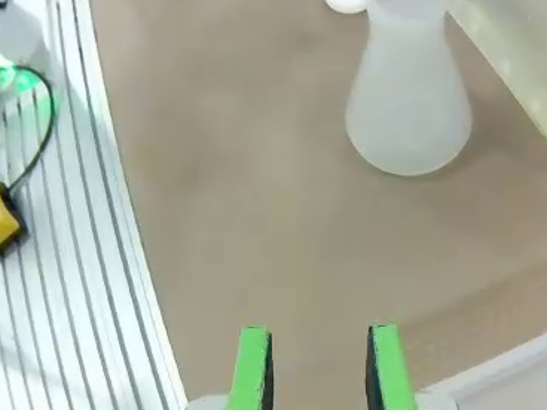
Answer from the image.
Query: Which of point <79, 14> and point <369, 281> is the camera farther from?
1: point <369, 281> 2: point <79, 14>
Result: 2
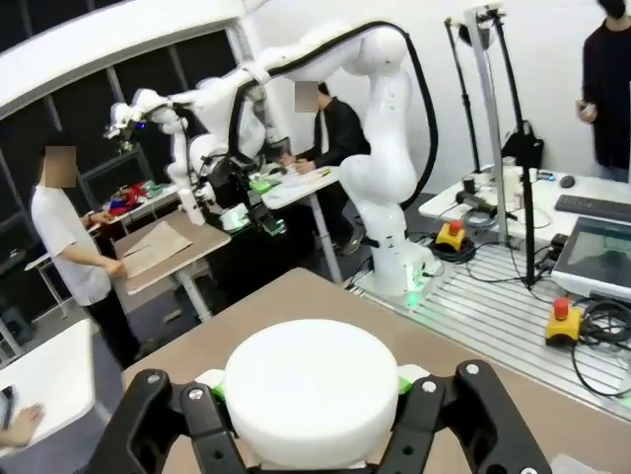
Query: Which of point <227, 191> and point <68, 325> is the camera farther from?
1: point <68, 325> 2: point <227, 191>
Result: 1
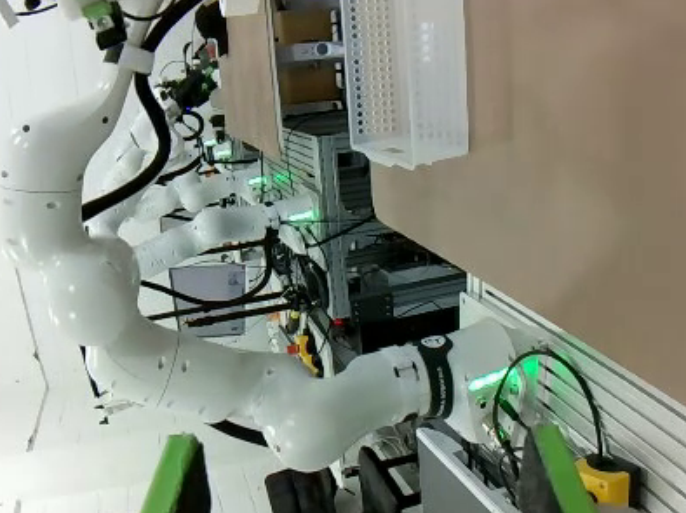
Query: Which of point <681, 6> and point <507, 306> is the camera farther from?
1: point <507, 306> 2: point <681, 6>
Result: 1
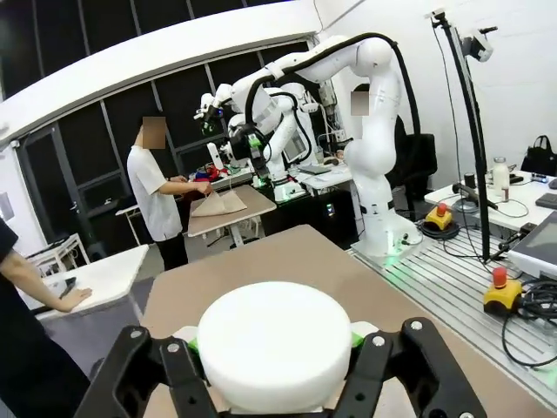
Query: Which of point <376, 117> and point <504, 29> is the camera farther from?
1: point <376, 117> 2: point <504, 29>
Result: 2
